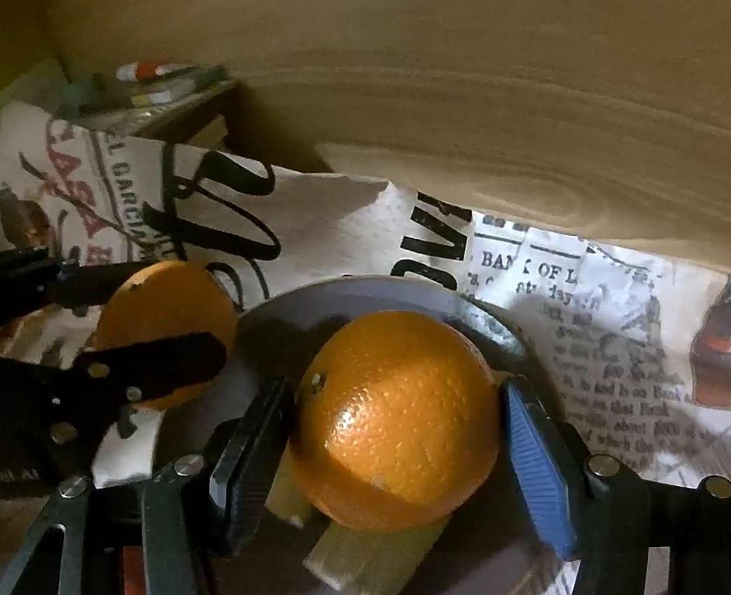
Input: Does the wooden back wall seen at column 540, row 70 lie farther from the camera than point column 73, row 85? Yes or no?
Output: No
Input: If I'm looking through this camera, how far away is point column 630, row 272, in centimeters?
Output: Maybe 21 cm.
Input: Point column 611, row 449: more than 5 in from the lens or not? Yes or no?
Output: Yes
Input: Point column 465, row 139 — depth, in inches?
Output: It's 9 in away.
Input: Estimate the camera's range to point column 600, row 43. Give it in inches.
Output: Depth: 6 in.
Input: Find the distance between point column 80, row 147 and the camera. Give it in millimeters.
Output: 193 mm from the camera.
